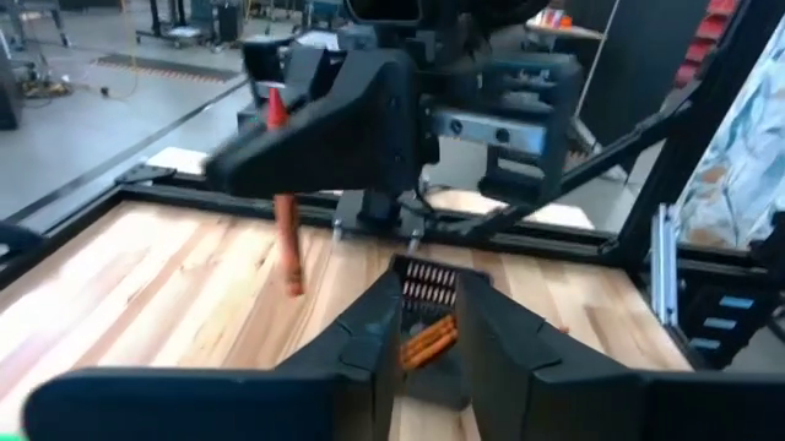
<question>Distance the end effector must still advance to draw level with the black basket at <434, 386> (cm)?</question>
<answer>18.6 cm</answer>
<question>Work out how far left or right the orange-red crayon at <287, 218> is from the claw. (in cm)</question>
<answer>left by 5.6 cm</answer>
<question>Tell me how much farther the gripper must advance to line up with the orange-red crayon at <287, 218>. (in cm)</question>
<answer>6.2 cm</answer>
